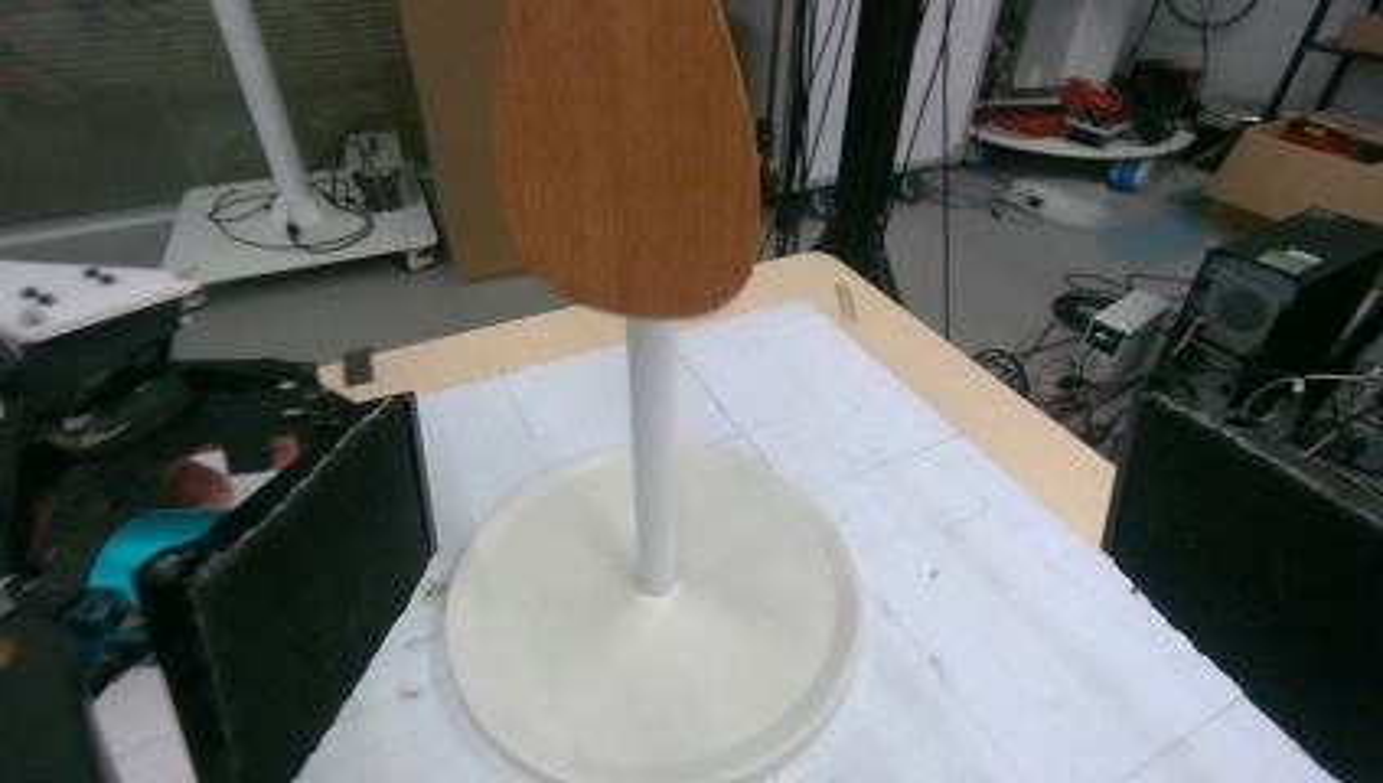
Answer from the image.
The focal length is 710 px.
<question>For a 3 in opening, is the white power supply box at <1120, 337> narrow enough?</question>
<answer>No.</answer>
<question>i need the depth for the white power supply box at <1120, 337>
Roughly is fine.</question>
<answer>Roughly 57 in.</answer>
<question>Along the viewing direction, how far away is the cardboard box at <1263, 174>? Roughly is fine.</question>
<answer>Roughly 80 in.</answer>
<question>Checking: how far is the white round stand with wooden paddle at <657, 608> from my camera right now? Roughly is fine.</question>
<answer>Roughly 14 in.</answer>
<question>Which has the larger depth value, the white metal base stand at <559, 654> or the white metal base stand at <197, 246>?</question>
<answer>The white metal base stand at <197, 246>.</answer>
